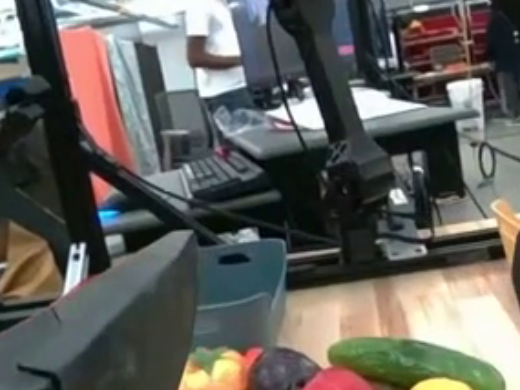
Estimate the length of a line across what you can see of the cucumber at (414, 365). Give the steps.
Physical size: about 15.7 cm
Edge pixels: (332, 344), (503, 388)
Apparent size = sqrt((503 - 332)^2 + (388 - 344)^2) = 177 px
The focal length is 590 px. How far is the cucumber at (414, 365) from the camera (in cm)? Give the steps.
Depth = focal length * physical size / apparent size = 590 * 15.7 / 177 = 52.3 cm
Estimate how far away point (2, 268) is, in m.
1.516
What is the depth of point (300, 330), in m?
0.662
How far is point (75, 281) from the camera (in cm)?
76.0
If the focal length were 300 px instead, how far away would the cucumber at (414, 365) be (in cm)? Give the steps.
Depth = focal length * physical size / apparent size = 300 * 15.7 / 177 = 26.6 cm
